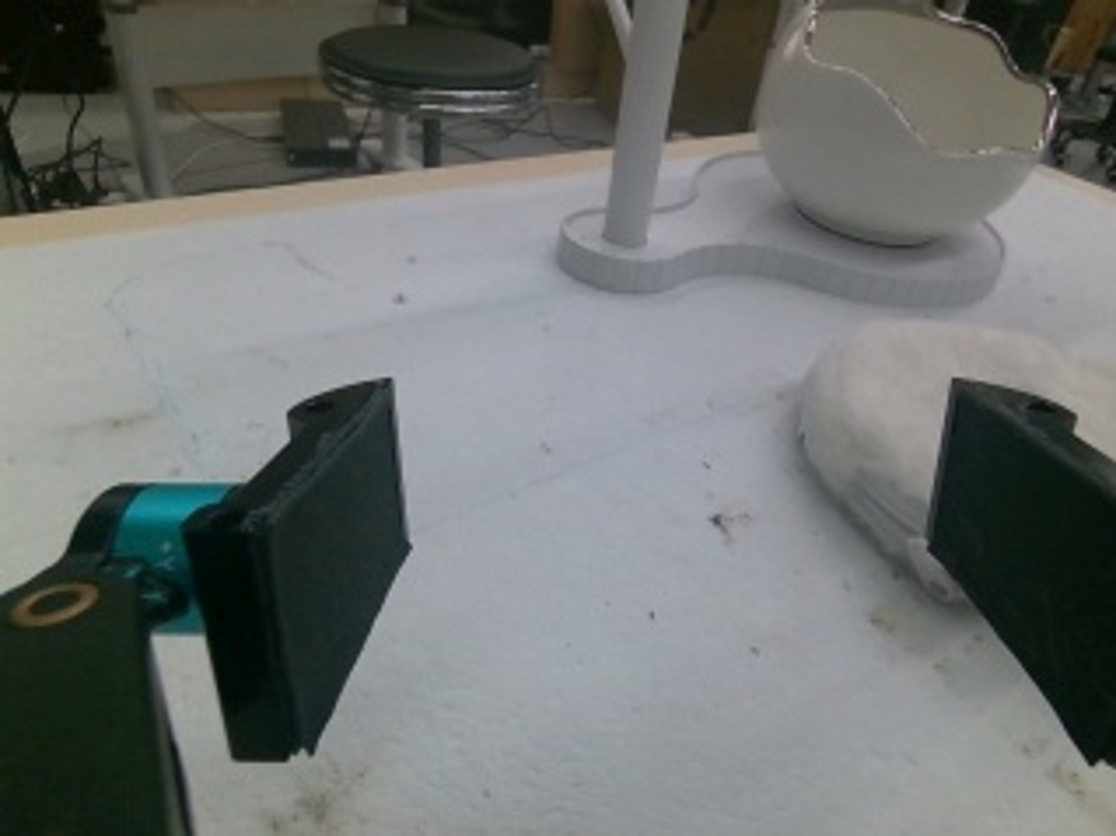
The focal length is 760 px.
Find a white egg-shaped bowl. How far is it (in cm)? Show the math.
Location: (925, 162)
Edges: (762, 79), (1031, 169)
Span in pixels = √((1031 - 762)² + (169 - 79)²) = 284 px
Actual span ≈ 12.9 cm
Distance = focal length · actual span / span in pixels = 760 · 12.9 / 284 = 34.5 cm
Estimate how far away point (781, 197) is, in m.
0.414
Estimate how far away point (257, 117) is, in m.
2.242
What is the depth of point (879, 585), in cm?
21.2
